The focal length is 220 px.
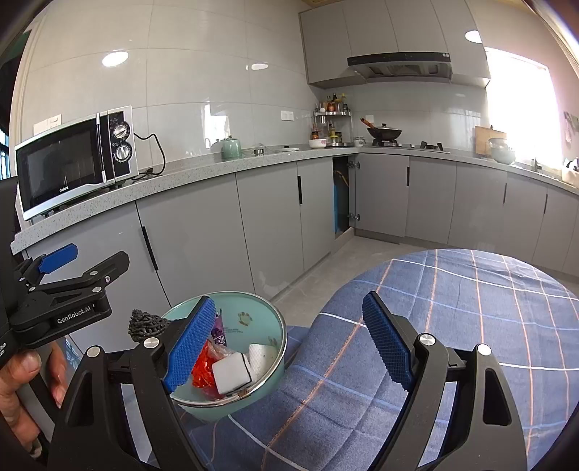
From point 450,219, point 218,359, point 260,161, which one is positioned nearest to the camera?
point 218,359

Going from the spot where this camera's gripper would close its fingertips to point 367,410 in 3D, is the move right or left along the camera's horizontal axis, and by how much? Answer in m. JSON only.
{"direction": "right", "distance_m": 0.073}

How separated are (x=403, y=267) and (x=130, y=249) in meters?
0.700

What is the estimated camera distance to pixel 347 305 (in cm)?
29.3

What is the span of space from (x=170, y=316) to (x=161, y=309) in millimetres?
428

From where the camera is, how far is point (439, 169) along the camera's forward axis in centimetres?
129.6

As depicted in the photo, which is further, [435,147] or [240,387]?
[435,147]

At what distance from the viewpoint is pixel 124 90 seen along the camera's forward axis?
0.745m

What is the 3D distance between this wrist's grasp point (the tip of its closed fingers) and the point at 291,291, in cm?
121.3

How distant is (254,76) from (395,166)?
128.9 cm

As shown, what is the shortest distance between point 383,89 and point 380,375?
240.5cm

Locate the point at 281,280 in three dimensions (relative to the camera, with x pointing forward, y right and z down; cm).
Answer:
(119.2, -2.8, 22.9)

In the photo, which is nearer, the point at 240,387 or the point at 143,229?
the point at 240,387

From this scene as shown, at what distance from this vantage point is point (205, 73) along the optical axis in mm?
1085

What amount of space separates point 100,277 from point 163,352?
0.101m

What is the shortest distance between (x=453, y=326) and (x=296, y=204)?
0.994m

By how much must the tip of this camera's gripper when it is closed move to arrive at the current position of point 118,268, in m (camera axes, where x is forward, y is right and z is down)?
(0.015, -0.139, -0.011)

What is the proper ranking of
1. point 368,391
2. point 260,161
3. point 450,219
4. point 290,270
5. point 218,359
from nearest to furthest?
1. point 368,391
2. point 218,359
3. point 260,161
4. point 290,270
5. point 450,219

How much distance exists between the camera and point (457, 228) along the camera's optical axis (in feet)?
4.424

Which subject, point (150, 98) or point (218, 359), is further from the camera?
point (150, 98)

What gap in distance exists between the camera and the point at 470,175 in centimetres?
114.8

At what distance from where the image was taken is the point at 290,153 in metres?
1.011

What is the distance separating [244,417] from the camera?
0.548 ft

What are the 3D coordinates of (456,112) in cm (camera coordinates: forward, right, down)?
(136.9, 157.7, -115.8)

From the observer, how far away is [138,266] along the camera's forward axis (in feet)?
1.888

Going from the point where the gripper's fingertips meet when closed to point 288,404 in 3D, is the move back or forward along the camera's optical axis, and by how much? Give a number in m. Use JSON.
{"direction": "forward", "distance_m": 0.036}

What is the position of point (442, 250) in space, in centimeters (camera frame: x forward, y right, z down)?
(39.2, 33.2, 2.7)
